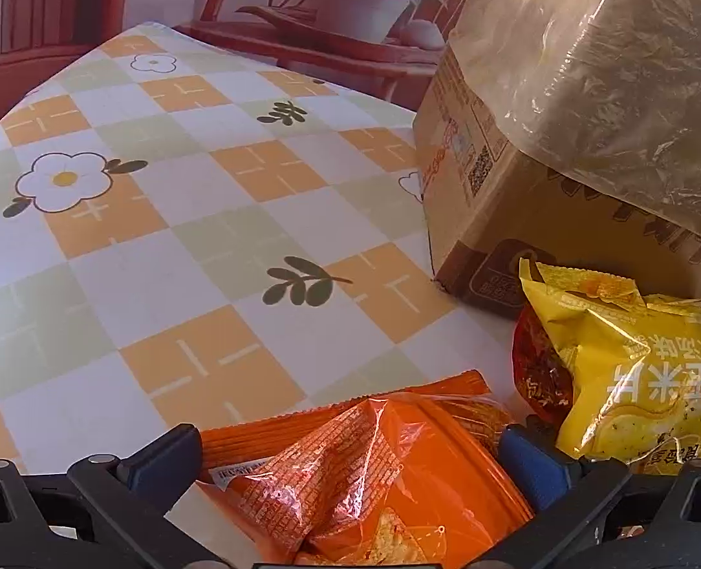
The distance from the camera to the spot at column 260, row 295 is 22 cm.
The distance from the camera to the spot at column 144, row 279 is 20 cm.
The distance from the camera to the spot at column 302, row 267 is 24 cm.
